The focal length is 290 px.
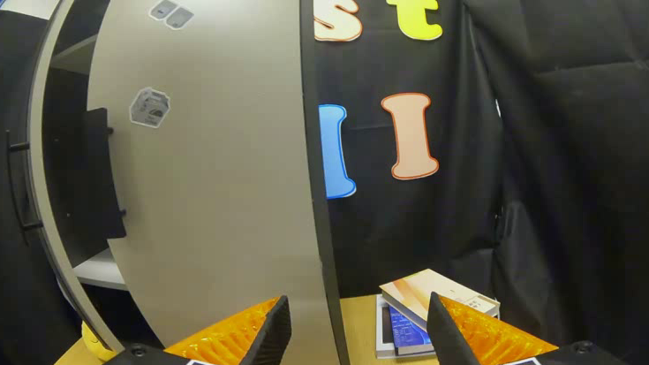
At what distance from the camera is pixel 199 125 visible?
0.24 m

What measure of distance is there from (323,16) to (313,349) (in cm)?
95.3

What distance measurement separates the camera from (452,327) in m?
0.10

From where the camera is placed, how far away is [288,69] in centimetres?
25.8

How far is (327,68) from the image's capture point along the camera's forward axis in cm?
74.9

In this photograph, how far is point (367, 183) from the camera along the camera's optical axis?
0.77 metres

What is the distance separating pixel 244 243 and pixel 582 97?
724 millimetres

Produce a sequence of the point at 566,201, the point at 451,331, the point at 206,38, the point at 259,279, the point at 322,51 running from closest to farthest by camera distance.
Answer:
1. the point at 451,331
2. the point at 206,38
3. the point at 259,279
4. the point at 566,201
5. the point at 322,51

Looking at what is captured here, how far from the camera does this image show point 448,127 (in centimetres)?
80.5

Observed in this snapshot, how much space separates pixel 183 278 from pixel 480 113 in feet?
3.01

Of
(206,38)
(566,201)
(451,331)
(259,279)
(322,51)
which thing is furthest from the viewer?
(322,51)

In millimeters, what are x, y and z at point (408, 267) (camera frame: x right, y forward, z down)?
(255, 809, 300)

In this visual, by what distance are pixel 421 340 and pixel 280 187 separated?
0.45 m

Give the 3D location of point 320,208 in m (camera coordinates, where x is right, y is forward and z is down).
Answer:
(-0.004, 0.293, 0.030)

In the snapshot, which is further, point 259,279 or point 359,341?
point 359,341

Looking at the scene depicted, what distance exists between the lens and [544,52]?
0.48 metres

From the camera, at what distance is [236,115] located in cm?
25.2

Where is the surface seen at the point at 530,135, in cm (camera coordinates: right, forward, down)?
(57.2, 62.7, -15.3)

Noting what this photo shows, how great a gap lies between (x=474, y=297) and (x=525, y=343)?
540mm

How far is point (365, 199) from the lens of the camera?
76.8 centimetres

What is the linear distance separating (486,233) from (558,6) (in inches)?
32.48

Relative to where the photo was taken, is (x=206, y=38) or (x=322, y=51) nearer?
(x=206, y=38)

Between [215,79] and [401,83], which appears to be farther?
[401,83]
